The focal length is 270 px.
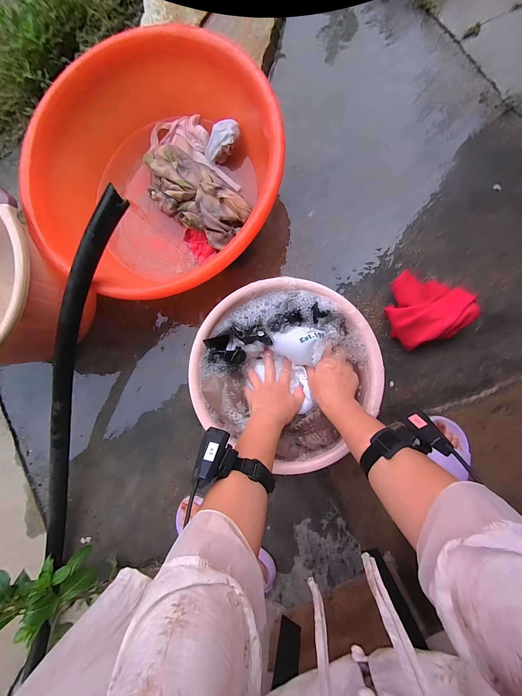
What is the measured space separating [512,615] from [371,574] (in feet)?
0.33

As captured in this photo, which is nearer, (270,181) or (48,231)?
(270,181)

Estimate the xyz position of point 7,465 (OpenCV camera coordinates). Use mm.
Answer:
(-647, 299, 688)

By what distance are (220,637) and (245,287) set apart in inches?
17.65

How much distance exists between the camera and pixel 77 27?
0.75 m

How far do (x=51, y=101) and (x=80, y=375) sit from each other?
58.5cm

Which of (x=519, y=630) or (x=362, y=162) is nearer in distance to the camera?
(x=519, y=630)

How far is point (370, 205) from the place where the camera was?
0.62 m

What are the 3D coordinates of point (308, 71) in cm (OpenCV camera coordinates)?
(12.4, -72.8, 70.9)

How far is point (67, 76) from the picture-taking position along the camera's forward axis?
0.55 meters

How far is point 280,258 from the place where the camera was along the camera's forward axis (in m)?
0.64

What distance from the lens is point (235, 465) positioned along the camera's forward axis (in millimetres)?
341

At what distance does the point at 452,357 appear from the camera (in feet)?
1.91

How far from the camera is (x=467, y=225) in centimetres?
59.2

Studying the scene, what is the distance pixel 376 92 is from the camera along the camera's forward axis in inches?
26.29

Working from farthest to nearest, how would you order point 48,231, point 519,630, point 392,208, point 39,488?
1. point 39,488
2. point 392,208
3. point 48,231
4. point 519,630

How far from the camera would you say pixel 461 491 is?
25.9 cm

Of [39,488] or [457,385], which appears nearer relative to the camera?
[457,385]

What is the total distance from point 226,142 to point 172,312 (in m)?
0.41

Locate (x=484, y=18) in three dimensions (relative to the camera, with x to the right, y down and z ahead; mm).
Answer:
(511, -751, 615)

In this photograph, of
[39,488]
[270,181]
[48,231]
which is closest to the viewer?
[270,181]

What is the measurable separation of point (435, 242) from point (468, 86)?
379 millimetres

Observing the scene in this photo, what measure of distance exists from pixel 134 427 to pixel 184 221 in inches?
19.50
